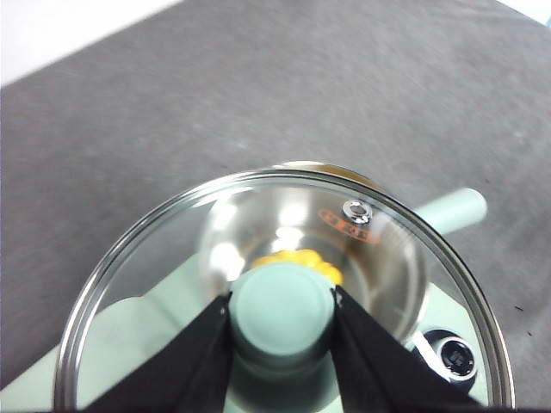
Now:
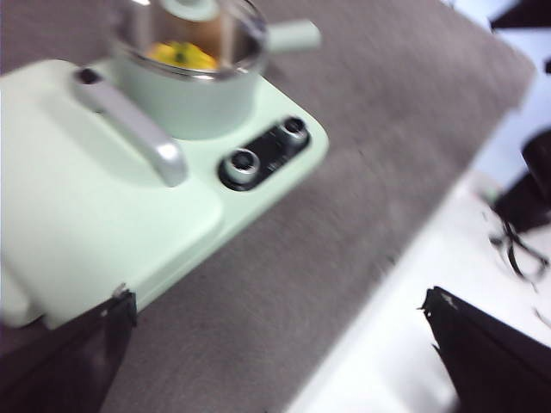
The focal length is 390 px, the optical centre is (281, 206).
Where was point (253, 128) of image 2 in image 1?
hidden
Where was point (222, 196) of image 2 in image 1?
out of view
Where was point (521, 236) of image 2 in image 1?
out of view
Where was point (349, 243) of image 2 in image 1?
out of view
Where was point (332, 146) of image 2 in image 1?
hidden
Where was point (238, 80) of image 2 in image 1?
hidden
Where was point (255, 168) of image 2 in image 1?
out of view
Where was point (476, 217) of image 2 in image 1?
out of view
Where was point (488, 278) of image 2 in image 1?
out of view
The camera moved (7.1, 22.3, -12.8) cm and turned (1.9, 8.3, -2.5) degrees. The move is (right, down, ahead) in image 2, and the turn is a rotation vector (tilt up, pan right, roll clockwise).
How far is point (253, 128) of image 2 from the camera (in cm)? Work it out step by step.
Same point in image 1: hidden, so can't triangulate
Depth by eye ≈ 45.4 cm
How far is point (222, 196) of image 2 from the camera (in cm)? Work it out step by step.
Same point in image 1: out of view, so can't triangulate
Depth by eye ≈ 39.2 cm
